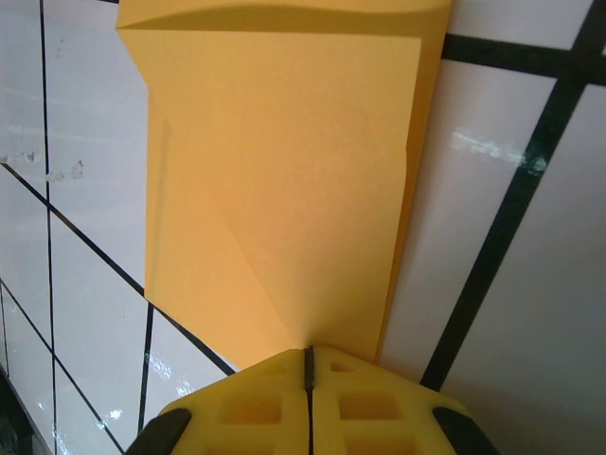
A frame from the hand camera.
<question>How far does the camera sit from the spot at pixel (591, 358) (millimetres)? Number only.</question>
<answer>59</answer>
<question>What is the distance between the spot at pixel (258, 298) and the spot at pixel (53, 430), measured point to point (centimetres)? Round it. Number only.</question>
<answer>26</answer>
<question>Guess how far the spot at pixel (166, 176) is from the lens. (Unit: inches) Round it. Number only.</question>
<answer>5</answer>
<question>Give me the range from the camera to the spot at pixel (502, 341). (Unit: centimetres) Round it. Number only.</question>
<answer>7</answer>
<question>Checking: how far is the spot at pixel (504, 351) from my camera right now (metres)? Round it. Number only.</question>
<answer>0.07</answer>
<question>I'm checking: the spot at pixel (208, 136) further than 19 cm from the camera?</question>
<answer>no</answer>
